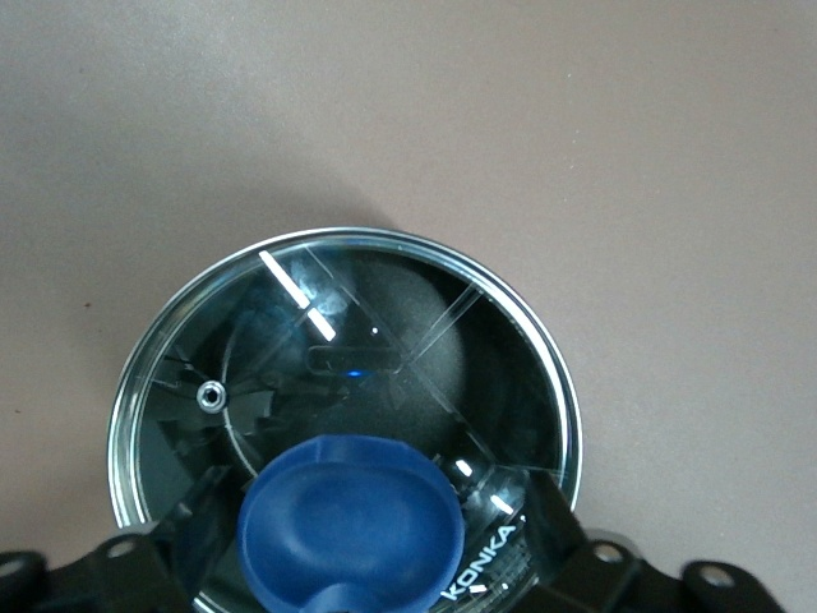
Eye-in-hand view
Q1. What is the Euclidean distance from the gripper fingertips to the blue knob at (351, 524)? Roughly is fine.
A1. 1 inch from the fingertips.

